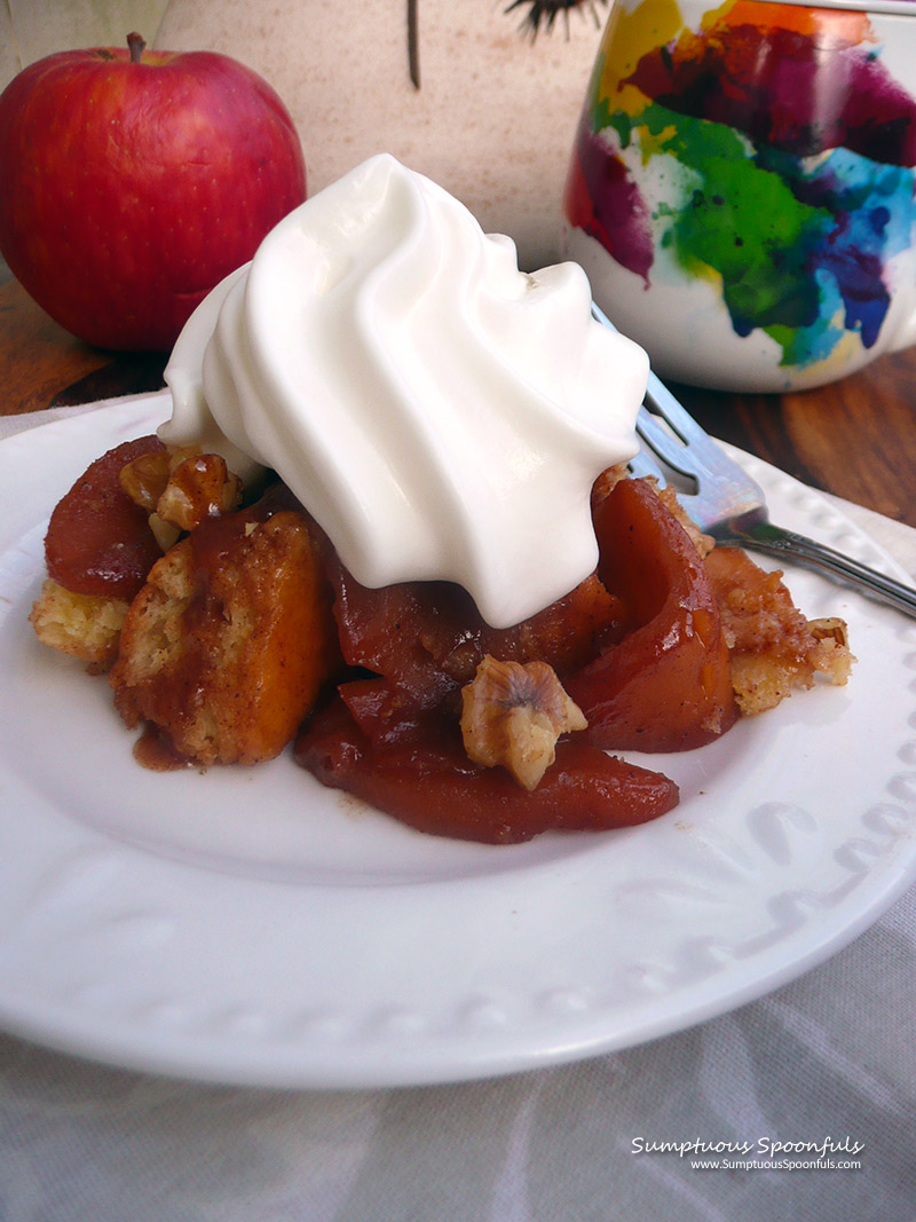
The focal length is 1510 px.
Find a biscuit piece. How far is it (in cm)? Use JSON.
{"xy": [230, 639], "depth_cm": 21.2}
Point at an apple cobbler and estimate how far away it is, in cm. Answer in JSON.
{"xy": [416, 652], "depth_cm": 21.8}
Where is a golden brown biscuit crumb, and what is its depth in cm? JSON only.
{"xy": [79, 623], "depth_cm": 22.4}
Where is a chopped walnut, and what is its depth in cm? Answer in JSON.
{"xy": [516, 717], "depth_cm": 20.2}
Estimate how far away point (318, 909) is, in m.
0.184
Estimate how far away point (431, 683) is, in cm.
21.8
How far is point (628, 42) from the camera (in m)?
0.303
